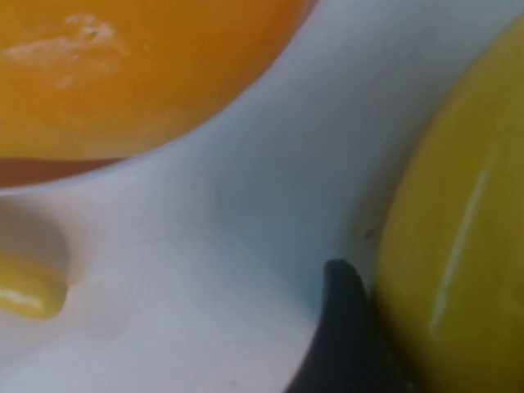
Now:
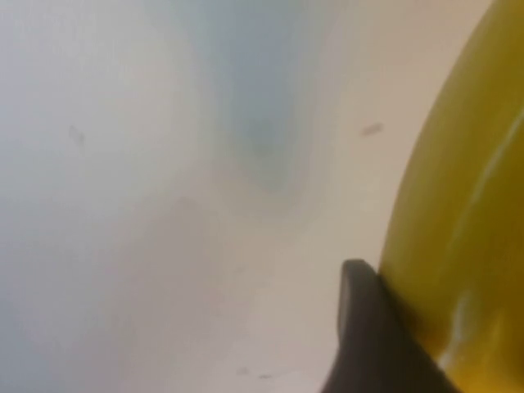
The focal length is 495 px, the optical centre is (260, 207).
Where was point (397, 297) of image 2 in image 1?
on the gripper
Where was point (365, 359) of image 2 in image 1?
on the gripper
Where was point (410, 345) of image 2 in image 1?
on the gripper
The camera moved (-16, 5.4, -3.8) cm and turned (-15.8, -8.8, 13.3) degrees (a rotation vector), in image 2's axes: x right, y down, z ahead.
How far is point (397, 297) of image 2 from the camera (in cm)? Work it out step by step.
Same point in image 1: it moves with the camera, so can't triangulate
Depth by eye: about 9.7 cm
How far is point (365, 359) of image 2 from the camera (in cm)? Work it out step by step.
Same point in image 1: it moves with the camera, so can't triangulate
Depth by eye: about 7.4 cm
